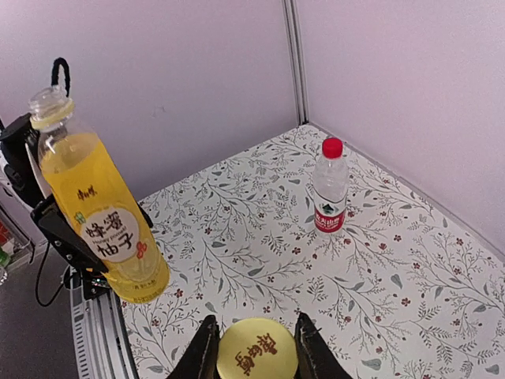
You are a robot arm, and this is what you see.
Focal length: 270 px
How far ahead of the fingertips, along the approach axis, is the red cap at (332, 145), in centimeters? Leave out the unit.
31.3

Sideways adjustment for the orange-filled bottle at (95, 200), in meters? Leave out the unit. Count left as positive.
0.107

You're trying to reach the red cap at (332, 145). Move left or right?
right

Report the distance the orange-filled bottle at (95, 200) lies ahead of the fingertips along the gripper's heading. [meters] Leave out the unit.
0.079

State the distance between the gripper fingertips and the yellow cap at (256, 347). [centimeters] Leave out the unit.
1.2

